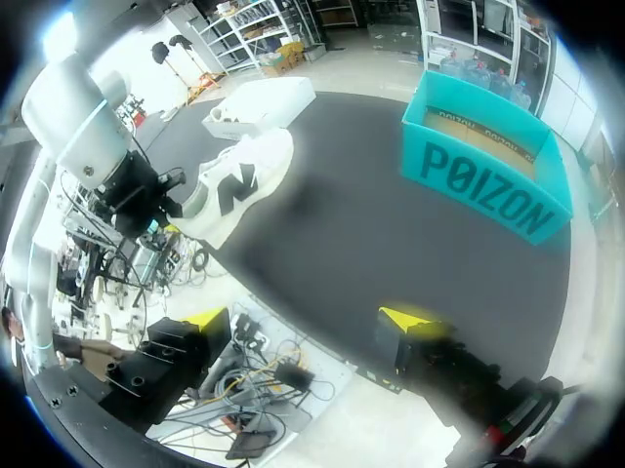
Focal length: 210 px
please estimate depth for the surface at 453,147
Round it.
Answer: Around 0.26 metres
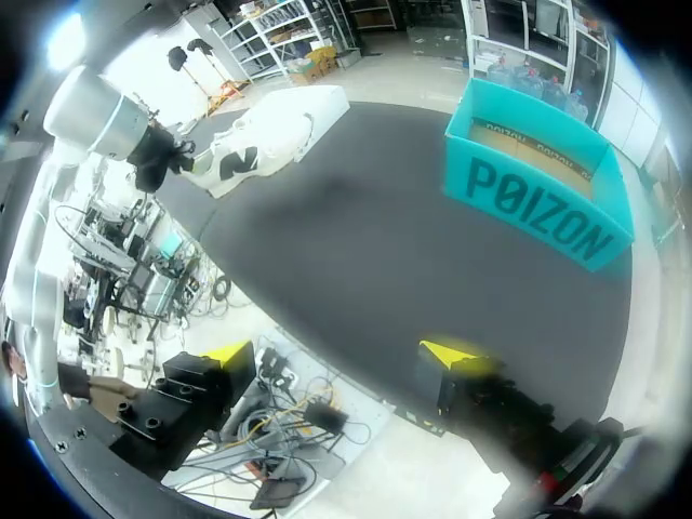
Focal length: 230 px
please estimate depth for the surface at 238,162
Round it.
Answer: Around 0.38 metres
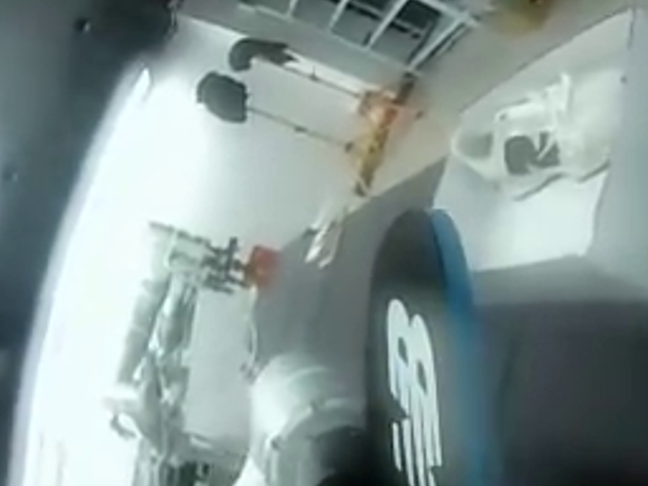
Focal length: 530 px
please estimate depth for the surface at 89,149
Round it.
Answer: Around 4.43 metres
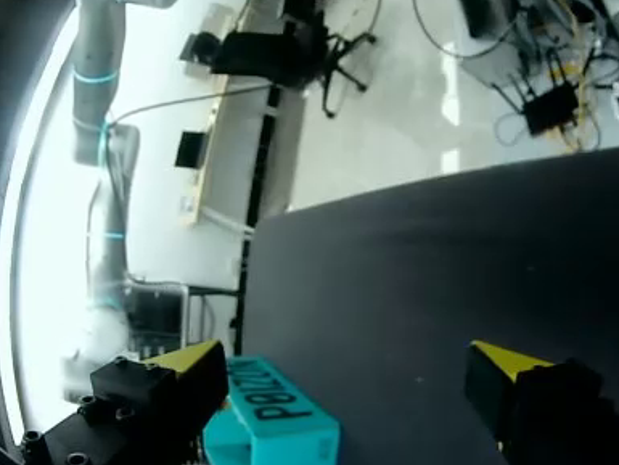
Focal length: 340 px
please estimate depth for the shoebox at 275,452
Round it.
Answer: Around 0.45 metres
